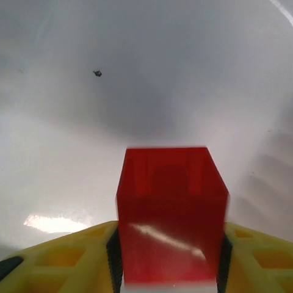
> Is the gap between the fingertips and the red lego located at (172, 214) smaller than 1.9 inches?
Yes.
